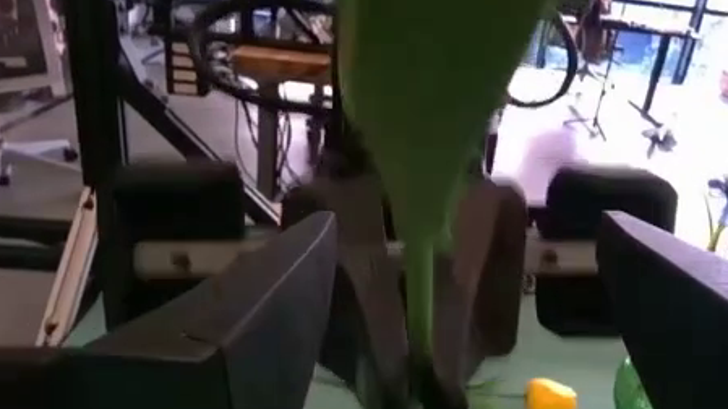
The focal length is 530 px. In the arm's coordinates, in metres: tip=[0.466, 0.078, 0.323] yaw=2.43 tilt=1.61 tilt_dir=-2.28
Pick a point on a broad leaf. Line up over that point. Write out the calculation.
Broad leaf: at (433, 10)
Going straight down, the gripper lands at: (464, 348)
Gap right in the image: about -0.016 m
Gap up in the image: about -0.012 m, ignoring height (the point only appears above the landing spot because of the viewpoint)
Image right, in the arm's axes = (cos(yaw), sin(yaw)) = (cos(2.43), sin(2.43)) = (-0.757, 0.653)
Image up, in the arm's axes = (-sin(yaw), cos(yaw)) = (-0.653, -0.757)
Move = gap right * image right + gap up * image up = -0.016 * (-0.757, 0.653) + (-0.012) * (-0.653, -0.757) = (0.020, -0.001) m
Goal = tip + move = (0.466, 0.078) + (0.020, -0.001) = (0.486, 0.077) m
Distance to move = sqrt(0.020^2 + (-0.001)^2) = 0.02002 m
Lined up before the move (within 0.02 m)? 0.02002 >= 0.02, so no
